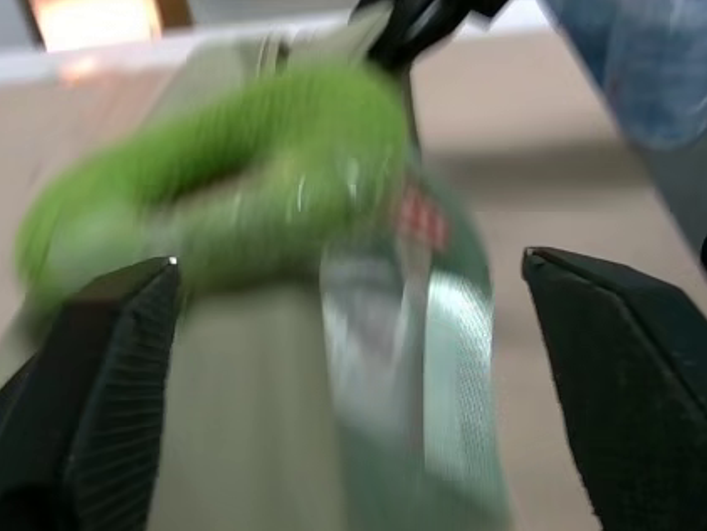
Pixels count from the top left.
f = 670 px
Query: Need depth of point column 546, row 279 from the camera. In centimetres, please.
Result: About 10.2 centimetres from the camera.
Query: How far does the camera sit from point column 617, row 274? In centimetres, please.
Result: About 8.6 centimetres from the camera.
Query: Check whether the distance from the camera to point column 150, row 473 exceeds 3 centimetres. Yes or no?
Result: Yes
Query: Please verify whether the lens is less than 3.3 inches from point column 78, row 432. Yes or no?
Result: Yes
